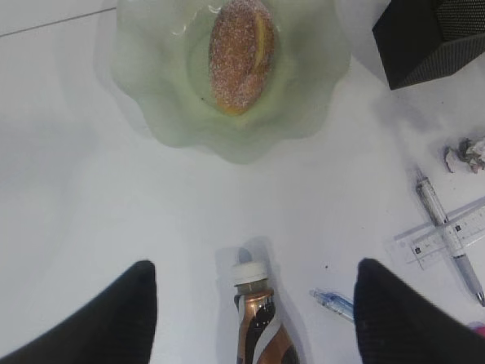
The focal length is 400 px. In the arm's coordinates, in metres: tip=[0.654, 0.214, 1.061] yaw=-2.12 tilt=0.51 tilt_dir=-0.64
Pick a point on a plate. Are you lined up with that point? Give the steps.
Plate: pixel (183, 114)
Going straight down, the gripper lands at: (237, 252)
Error right in the picture ~ -0.054 m
Error up in the picture ~ 0.137 m
Picture right, in the arm's axes = (cos(yaw), sin(yaw)) = (cos(-2.12), sin(-2.12)) = (-0.522, -0.853)
Picture up, in the arm's axes = (-sin(yaw), cos(yaw)) = (0.853, -0.522)
Move = error right * picture right + error up * picture up = -0.054 * (-0.522, -0.853) + 0.137 * (0.853, -0.522) = (0.145, -0.025) m
Target = tip + move = (0.654, 0.214) + (0.145, -0.025) = (0.799, 0.189) m
Distance to move = sqrt(0.145**2 + (-0.025)**2) = 0.147 m
Lined up (within 0.02 m)? 0.147 >= 0.02, so no
